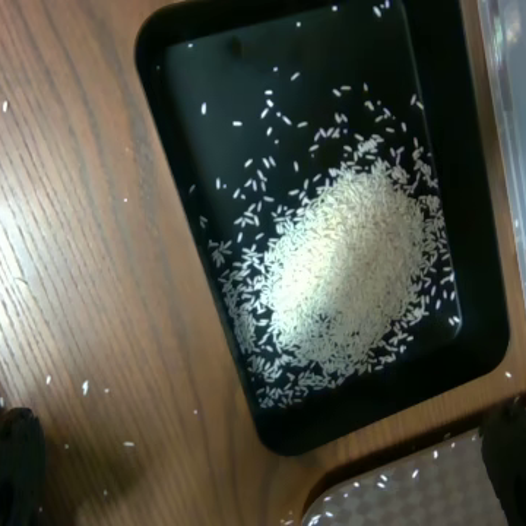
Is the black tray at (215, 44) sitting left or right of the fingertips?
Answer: left
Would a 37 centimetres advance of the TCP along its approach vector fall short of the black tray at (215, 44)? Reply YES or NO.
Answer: NO
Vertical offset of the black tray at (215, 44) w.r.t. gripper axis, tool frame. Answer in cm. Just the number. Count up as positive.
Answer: +6.6
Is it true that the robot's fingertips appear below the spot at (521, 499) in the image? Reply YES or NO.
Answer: NO
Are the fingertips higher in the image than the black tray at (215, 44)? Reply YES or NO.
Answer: NO
